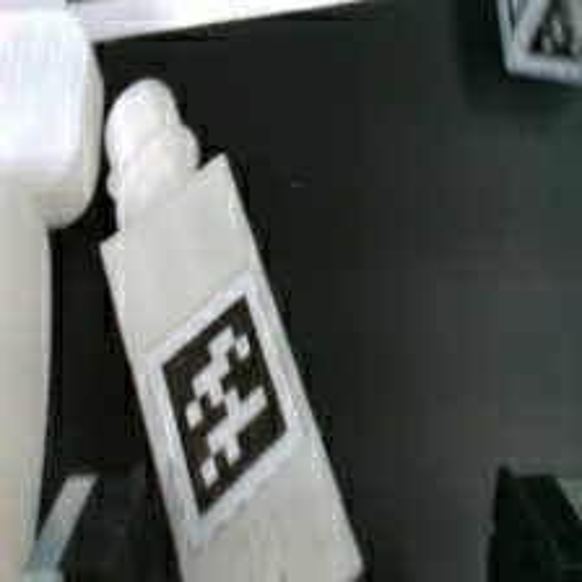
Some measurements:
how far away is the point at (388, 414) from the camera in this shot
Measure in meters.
Around 0.117 meters.

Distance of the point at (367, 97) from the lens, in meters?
Roughly 0.143 meters from the viewpoint.

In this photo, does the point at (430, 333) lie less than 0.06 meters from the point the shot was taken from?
no

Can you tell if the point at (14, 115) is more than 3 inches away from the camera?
yes

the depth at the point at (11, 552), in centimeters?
I'd estimate 9.2 centimeters.

